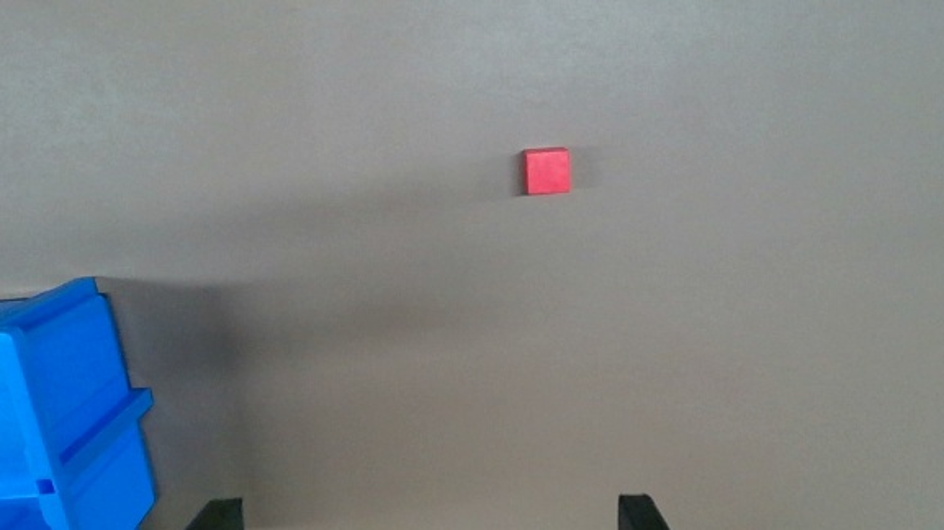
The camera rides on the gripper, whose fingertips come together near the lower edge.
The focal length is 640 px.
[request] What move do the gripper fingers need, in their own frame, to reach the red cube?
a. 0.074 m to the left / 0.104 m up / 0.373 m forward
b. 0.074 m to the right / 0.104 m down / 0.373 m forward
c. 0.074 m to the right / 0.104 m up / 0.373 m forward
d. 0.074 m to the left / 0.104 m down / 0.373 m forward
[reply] c
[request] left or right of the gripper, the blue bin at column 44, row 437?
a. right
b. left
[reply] b
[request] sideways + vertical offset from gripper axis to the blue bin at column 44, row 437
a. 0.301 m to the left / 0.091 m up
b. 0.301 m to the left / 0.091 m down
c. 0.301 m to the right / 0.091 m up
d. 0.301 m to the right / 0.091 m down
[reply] b
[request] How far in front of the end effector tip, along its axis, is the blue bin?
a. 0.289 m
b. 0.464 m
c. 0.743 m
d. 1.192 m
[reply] a
